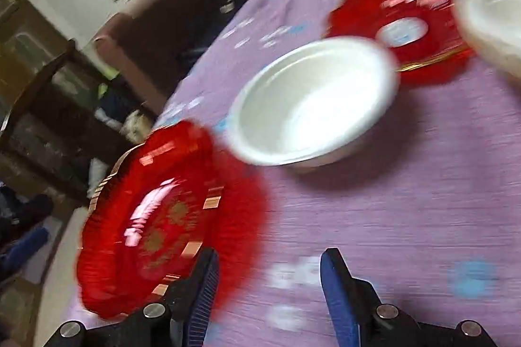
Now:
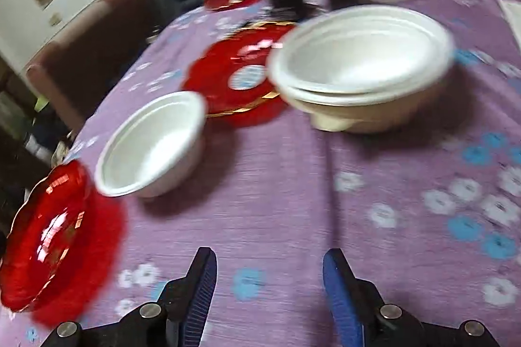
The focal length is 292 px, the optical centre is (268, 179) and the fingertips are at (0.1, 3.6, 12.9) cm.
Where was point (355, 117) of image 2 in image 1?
out of view
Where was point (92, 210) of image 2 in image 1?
[221, 183]
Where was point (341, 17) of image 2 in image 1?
out of view
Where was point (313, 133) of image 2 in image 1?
[507, 101]
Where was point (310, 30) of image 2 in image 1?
out of view
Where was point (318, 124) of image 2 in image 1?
out of view
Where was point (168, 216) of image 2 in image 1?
[337, 192]
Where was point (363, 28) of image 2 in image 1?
out of view
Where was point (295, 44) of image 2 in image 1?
out of view
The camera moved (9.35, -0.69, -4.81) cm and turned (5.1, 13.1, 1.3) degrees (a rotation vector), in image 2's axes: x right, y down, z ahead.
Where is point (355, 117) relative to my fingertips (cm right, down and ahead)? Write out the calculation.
Match in image 1: out of view, so can't triangulate
Estimated depth ≈ 18.1 cm
Right of the camera ≈ 5.7 cm
Down from the camera ≈ -4.1 cm
From the fingertips = (right, down, depth) - fingertips = (5.7, -4.1, 18.1) - (0.1, 3.6, 12.9) = (5.6, -7.7, 5.2) cm
Between the fingers? no
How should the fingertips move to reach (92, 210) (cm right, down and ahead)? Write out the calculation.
Match in image 1: (221, 183)
Lens distortion: too large to triangulate
Estimated depth ≈ 26.8 cm
Right of the camera ≈ -18.6 cm
Down from the camera ≈ 3.2 cm
From the fingertips = (right, down, depth) - fingertips = (-18.6, 3.2, 26.8) - (0.1, 3.6, 12.9) = (-18.7, -0.4, 13.9) cm
Between the fingers? no
